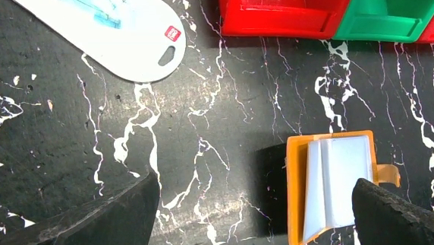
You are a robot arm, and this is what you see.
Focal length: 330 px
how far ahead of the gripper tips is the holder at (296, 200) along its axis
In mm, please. 67 millimeters.
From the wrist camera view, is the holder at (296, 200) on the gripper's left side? No.
